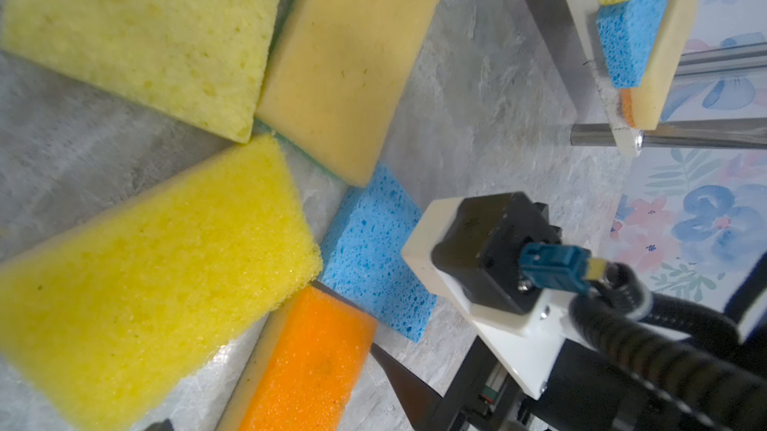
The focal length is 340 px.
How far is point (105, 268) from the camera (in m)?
0.115
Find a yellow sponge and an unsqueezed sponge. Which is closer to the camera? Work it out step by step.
Yellow sponge: at (147, 16), depth ≈ 11.1 cm
Unsqueezed sponge: at (368, 273), depth ≈ 20.9 cm
Depths: 11.1 < 20.9
Closer: yellow sponge
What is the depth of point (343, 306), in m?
0.192
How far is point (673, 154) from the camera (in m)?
0.659
